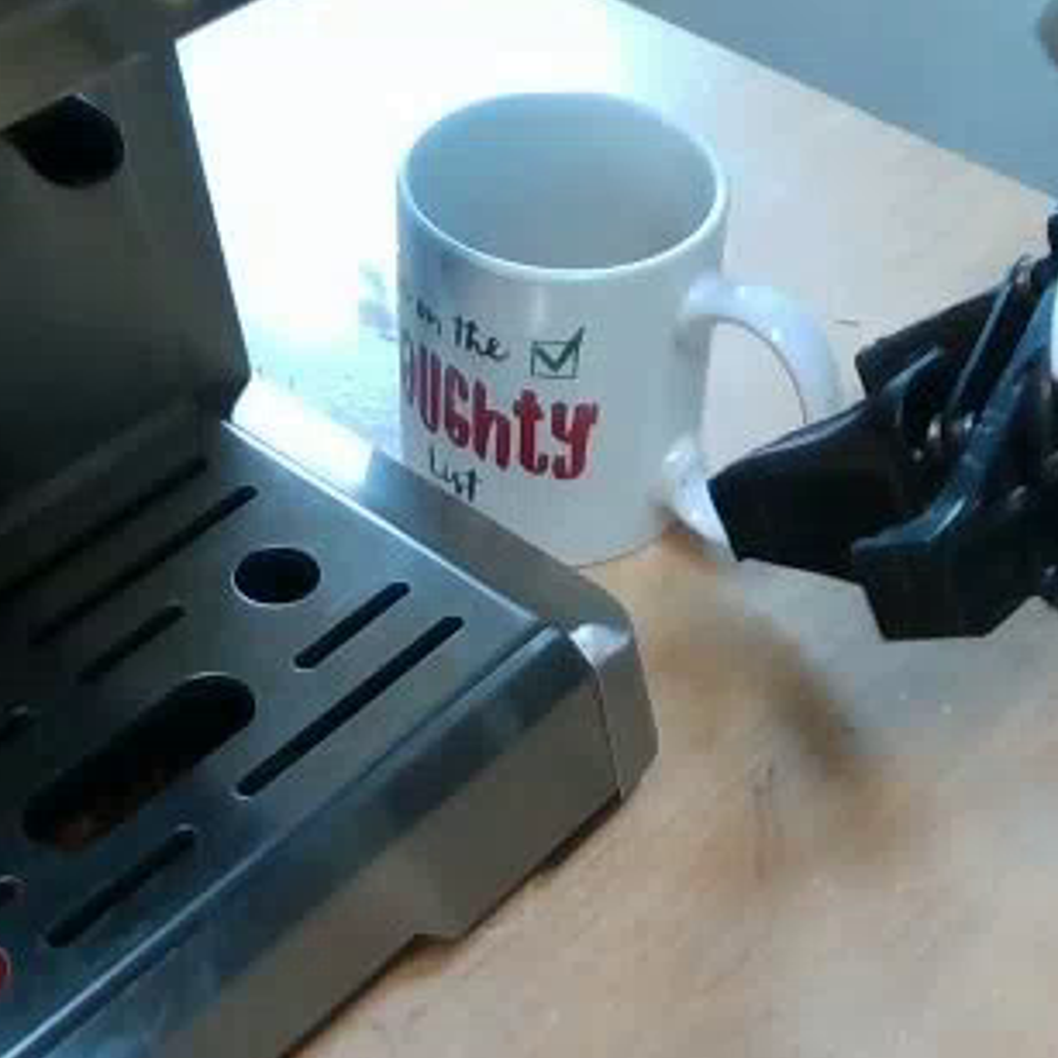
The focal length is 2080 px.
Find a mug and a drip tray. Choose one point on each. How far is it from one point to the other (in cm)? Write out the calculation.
Mug: pixel (563, 215), depth: about 54.9 cm
Drip tray: pixel (118, 790), depth: about 42.0 cm
Gap across the image: about 17.0 cm
Depth gap = 54.9 - 42.0 = 12.9 cm
Distance = sqrt(gap across the image^2 + depth gap^2) = sqrt(17.0^2 + 12.9^2) = 21.3 cm
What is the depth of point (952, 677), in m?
0.530
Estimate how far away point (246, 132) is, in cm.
67.9
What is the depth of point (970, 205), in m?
0.674
